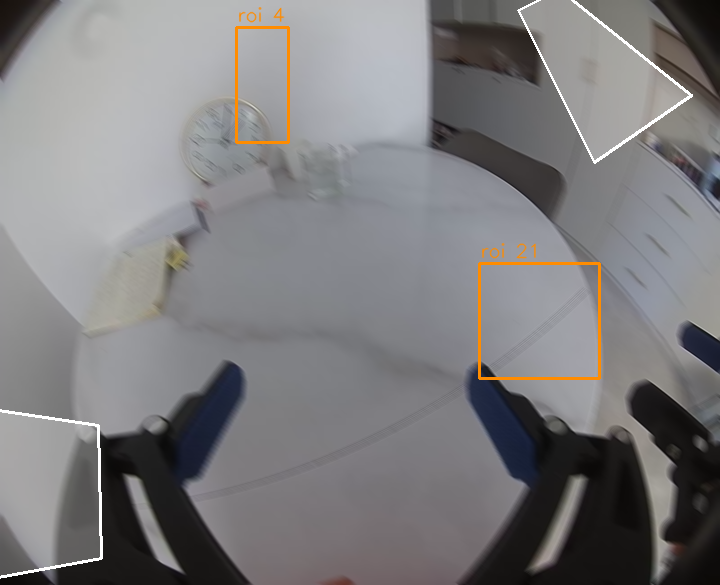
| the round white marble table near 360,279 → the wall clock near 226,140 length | 57.0 centimetres |
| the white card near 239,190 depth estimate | 69.1 centimetres |
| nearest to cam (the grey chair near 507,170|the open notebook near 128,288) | the open notebook |
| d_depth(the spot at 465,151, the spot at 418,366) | 40.2 centimetres |
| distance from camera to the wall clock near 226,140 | 63.5 centimetres |
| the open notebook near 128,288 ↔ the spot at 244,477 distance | 52.7 centimetres |
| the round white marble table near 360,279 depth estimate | 49.0 centimetres |
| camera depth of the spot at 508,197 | 63.1 centimetres |
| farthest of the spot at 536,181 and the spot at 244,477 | the spot at 536,181 |
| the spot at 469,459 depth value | 28.7 centimetres |
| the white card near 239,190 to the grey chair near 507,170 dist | 78.4 centimetres |
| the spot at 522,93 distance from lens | 133.4 centimetres |
